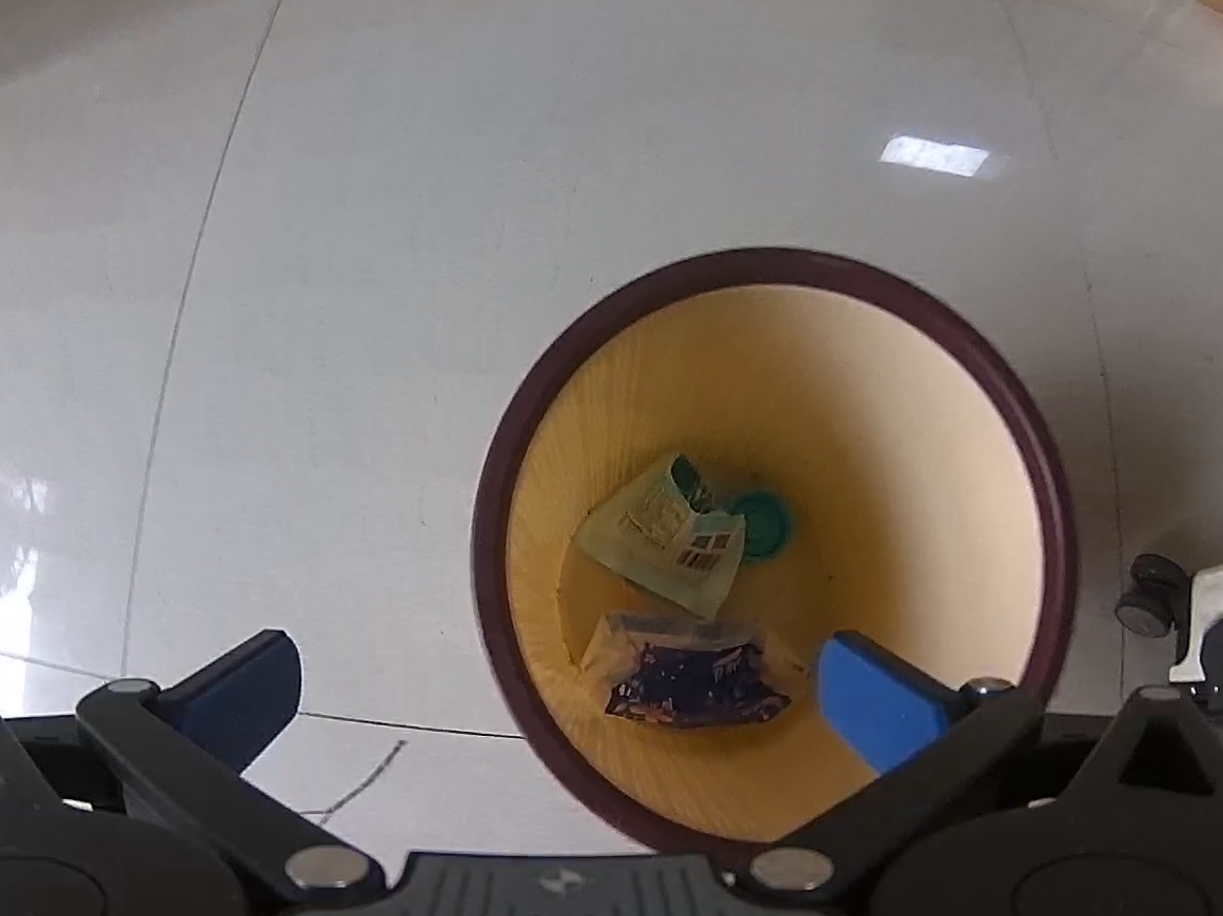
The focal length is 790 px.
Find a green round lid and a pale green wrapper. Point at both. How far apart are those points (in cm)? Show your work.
Green round lid: at (766, 523), depth ~ 52.0 cm
Pale green wrapper: at (661, 535), depth ~ 49.2 cm
Offset across the image ~ 7.6 cm
Depth offset = 52.0 - 49.2 = 2.8 cm
Distance = sqrt(offset across the image**2 + depth offset**2) = sqrt(7.6**2 + 2.8**2) = 8.1 cm
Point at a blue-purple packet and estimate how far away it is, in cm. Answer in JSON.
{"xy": [693, 676], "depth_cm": 46.8}
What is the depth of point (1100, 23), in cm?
66.4
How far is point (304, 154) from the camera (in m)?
0.62
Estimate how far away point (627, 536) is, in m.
0.51
